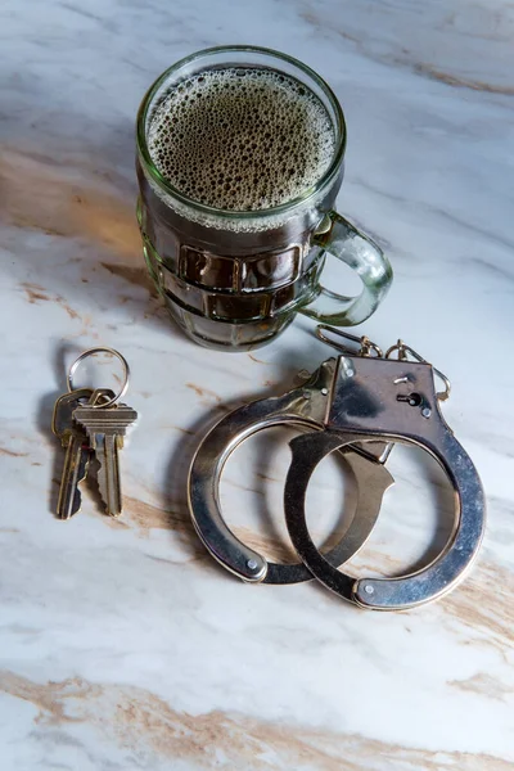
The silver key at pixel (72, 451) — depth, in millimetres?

Looks like 663mm.

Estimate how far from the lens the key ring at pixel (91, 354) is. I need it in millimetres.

Approximately 682mm.

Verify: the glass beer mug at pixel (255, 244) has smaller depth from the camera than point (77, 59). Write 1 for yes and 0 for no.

1

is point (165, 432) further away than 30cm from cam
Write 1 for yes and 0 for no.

1

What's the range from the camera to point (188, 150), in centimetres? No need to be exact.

The depth is 62cm.

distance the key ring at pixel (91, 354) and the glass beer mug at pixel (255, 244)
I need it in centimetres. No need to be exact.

It comes to 11cm.

